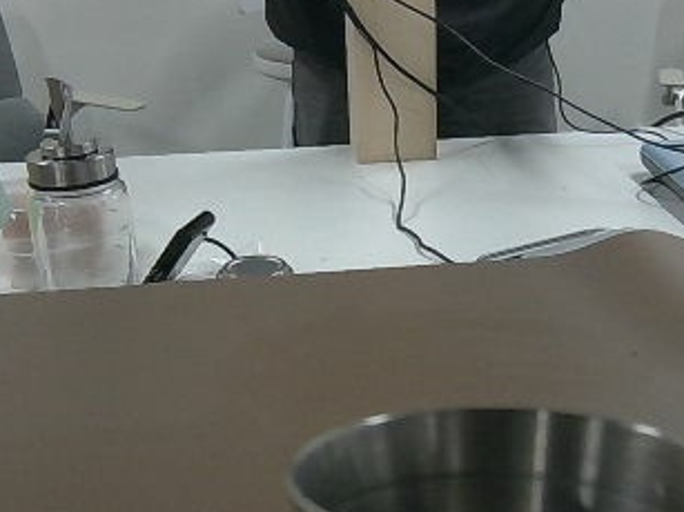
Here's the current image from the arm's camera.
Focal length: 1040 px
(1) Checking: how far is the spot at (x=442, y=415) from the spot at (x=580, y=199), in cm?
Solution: 87.2 cm
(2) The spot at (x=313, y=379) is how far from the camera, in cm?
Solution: 47.8 cm
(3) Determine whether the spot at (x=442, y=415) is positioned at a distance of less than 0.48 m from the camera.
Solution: yes
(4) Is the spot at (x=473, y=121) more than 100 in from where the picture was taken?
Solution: no
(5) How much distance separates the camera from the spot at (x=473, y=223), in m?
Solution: 1.004 m
